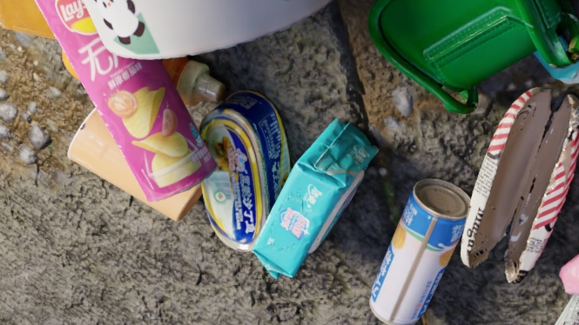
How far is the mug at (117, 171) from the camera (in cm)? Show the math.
Endpoints: (77, 130), (189, 210)
Actual size ≈ 13.5 cm
Size in pixels = √((189 − 77)² + (210 − 130)²) = 138 px
Focal length ≈ 800 px
Depth = focal length × actual size ÷ size in pixels = 800 × 13.5 ÷ 138 = 78.3 cm
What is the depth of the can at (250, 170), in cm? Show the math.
Endpoints: (242, 90), (249, 250)
Actual size ≈ 15.0 cm
Size in pixels = √((249 − 242)² + (250 − 90)²) = 160 px
Depth = focal length × actual size ÷ size in pixels = 800 × 15.0 ÷ 160 = 75.0 cm
